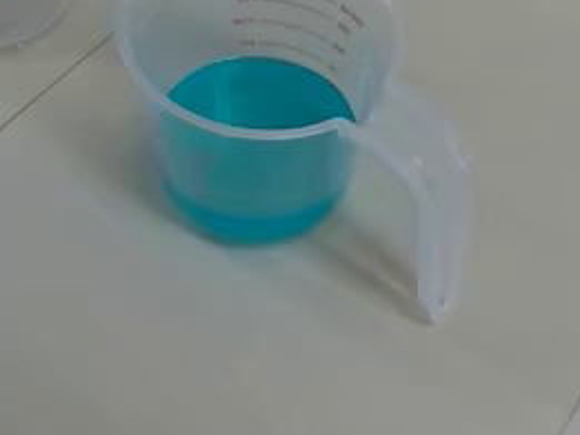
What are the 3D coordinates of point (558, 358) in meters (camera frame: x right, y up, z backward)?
(0.104, -0.055, -0.326)

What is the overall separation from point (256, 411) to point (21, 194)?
0.127m

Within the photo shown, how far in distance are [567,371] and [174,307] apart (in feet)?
0.497

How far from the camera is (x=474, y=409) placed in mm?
313

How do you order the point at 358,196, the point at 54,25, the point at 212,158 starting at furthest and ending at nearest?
the point at 54,25
the point at 358,196
the point at 212,158

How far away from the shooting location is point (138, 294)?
1.084 ft

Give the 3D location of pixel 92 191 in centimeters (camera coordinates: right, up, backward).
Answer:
(-7.7, 1.0, -35.3)

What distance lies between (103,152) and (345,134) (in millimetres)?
118

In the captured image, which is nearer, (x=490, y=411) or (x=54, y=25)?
(x=490, y=411)

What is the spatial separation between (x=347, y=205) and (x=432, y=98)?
7.2 centimetres

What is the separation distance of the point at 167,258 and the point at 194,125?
3.00 inches

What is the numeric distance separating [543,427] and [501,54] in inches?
7.21

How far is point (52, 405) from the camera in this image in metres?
0.306

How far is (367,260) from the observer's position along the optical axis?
0.343 meters

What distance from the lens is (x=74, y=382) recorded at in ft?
1.020

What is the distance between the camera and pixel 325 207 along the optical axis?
1.121ft

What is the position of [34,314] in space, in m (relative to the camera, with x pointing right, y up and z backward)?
(-0.091, -0.035, -0.324)

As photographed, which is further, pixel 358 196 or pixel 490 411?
pixel 358 196

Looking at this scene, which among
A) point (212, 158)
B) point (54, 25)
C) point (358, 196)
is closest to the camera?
point (212, 158)

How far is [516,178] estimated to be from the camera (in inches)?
14.58

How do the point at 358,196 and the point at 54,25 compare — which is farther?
the point at 54,25

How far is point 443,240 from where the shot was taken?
0.331 metres

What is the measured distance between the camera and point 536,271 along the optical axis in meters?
0.346
